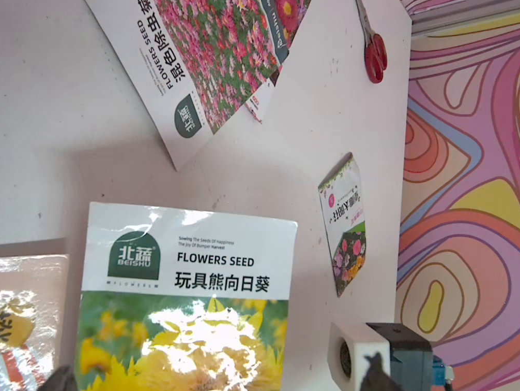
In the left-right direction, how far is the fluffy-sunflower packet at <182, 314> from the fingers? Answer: Just about 16 mm to the left.
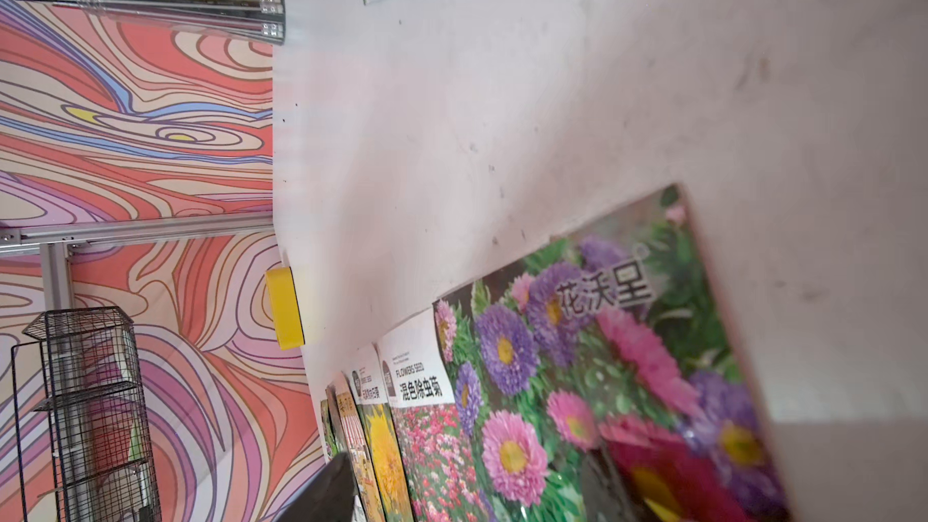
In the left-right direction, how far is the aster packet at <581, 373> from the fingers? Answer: Just about 30 mm to the right.
